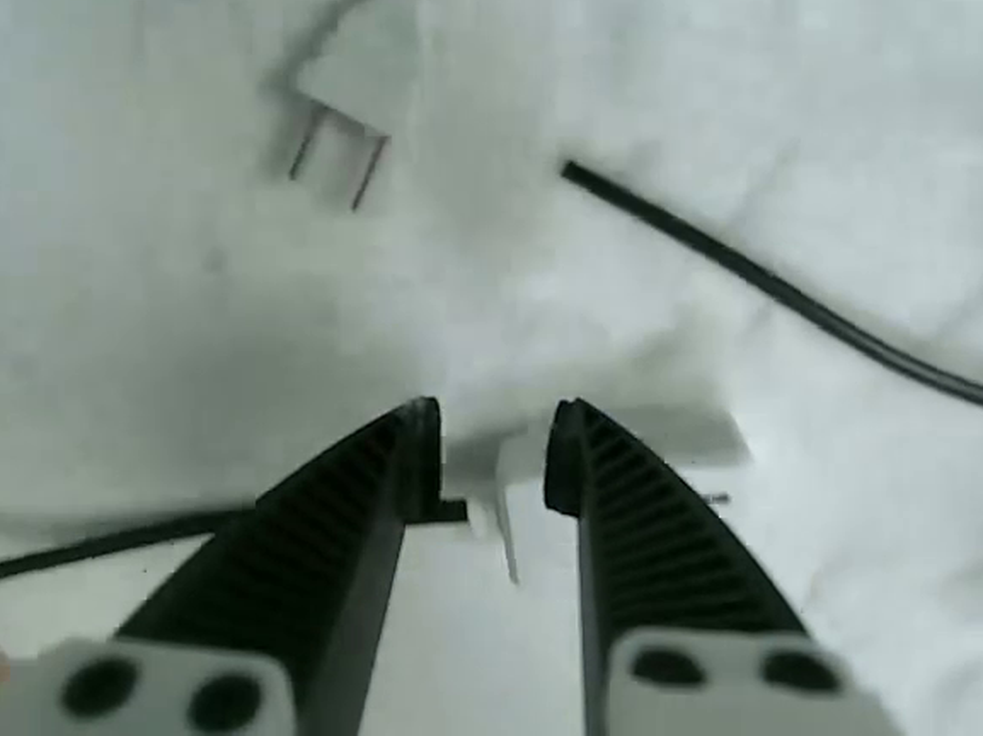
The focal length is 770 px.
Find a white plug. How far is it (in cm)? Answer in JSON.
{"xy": [362, 75], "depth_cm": 14.1}
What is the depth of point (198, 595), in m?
0.089
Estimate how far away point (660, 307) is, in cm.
15.4
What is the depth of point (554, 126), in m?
0.144
